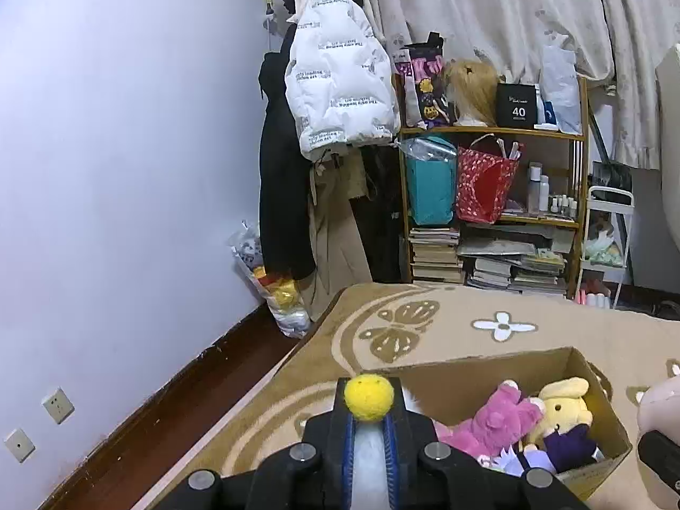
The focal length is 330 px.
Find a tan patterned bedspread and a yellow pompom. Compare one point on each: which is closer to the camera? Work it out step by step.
Tan patterned bedspread: pixel (533, 328), depth ~ 53.1 cm
Yellow pompom: pixel (368, 394), depth ~ 9.9 cm
Comparison: 9.9 < 53.1
Answer: yellow pompom
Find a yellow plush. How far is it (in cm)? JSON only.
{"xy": [565, 409], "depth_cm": 27.3}
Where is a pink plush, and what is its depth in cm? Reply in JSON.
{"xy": [485, 419], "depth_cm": 29.9}
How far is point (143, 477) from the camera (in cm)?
77.6
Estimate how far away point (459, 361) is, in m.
0.321
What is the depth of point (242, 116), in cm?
110.3
